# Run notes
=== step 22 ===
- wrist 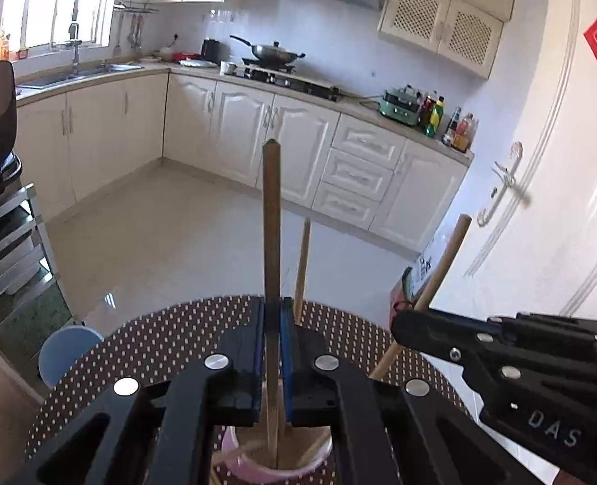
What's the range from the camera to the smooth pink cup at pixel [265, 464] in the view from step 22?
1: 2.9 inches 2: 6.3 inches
2
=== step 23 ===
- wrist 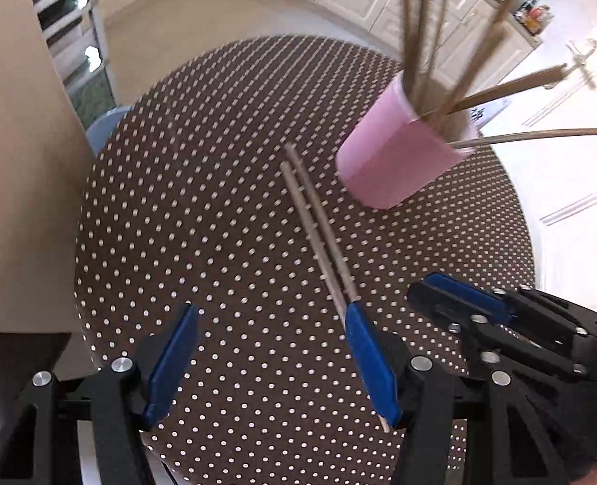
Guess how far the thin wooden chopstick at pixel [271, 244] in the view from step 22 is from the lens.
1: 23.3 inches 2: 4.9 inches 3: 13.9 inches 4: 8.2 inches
2
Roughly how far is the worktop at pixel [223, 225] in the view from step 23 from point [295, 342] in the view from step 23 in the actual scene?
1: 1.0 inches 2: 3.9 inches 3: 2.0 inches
2
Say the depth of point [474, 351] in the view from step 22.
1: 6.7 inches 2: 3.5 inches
2
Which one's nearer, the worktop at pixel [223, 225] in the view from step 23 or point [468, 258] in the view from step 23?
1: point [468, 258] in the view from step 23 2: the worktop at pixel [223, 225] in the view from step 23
2
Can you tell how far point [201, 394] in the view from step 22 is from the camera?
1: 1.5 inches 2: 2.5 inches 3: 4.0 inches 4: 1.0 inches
2
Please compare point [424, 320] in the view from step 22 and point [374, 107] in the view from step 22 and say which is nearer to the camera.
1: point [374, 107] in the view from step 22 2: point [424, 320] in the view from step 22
2
